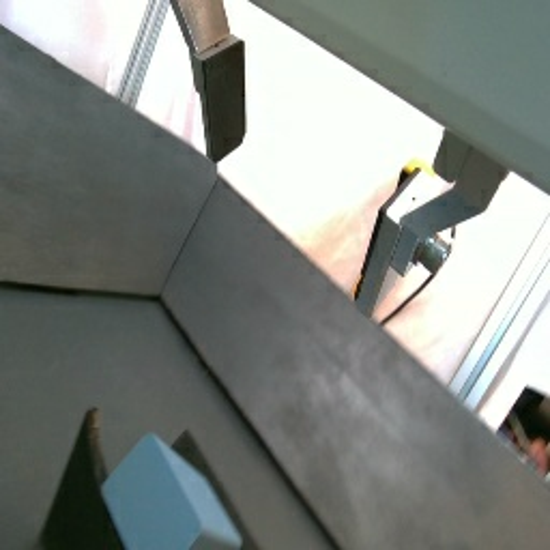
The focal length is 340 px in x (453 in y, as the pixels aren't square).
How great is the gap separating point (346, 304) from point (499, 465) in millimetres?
222

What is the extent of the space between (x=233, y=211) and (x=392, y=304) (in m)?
0.29

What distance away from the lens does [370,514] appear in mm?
345

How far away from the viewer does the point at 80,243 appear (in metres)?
0.40

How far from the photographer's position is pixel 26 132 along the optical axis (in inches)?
14.14

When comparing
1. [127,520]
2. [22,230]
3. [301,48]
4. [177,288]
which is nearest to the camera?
[127,520]

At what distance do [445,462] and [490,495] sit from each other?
0.05 metres

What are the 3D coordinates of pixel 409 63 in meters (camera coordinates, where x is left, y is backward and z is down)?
(-0.028, -0.066, -0.032)

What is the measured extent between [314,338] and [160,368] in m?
0.20

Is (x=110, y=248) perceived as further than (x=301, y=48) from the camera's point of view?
No

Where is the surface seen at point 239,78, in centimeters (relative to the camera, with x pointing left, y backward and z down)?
(1.2, -14.0, -6.2)

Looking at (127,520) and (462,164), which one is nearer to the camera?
(462,164)

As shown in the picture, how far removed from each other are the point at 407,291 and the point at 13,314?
0.52 metres

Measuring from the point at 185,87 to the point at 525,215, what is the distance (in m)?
0.73

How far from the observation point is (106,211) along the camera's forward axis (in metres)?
0.43

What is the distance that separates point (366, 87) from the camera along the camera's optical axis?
1.989ft

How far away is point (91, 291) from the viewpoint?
1.337 ft

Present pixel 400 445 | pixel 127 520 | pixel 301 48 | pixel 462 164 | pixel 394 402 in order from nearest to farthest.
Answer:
pixel 462 164, pixel 127 520, pixel 400 445, pixel 394 402, pixel 301 48

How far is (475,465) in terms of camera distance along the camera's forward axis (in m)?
0.37

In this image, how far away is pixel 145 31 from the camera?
0.88 m

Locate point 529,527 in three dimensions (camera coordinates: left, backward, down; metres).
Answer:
(-0.265, -0.340, 0.191)

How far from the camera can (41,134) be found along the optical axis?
14.64 inches

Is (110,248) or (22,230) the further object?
(110,248)
